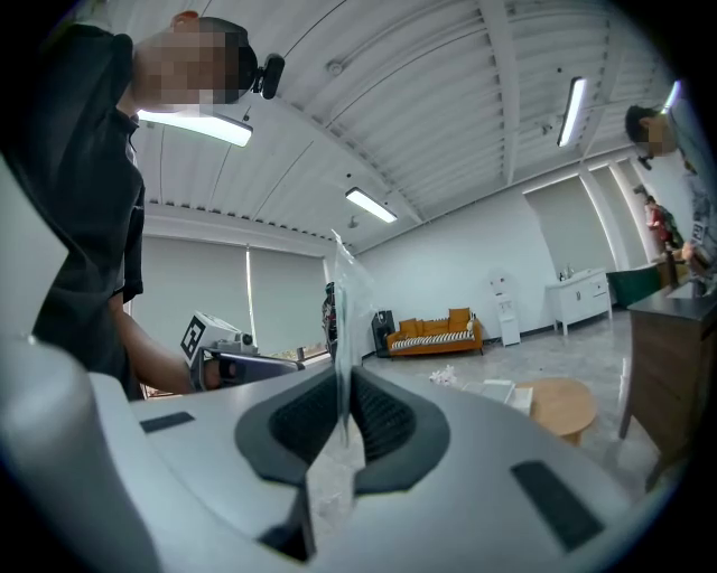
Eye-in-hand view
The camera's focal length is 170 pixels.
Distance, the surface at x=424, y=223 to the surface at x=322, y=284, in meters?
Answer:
2.710 m
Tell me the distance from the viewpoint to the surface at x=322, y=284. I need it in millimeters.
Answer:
3821 mm
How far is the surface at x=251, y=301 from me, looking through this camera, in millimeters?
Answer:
2593 mm
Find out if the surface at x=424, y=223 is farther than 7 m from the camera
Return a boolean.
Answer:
false
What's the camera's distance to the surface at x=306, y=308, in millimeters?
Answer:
3381 mm
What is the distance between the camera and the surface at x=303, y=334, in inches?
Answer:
125.2 in
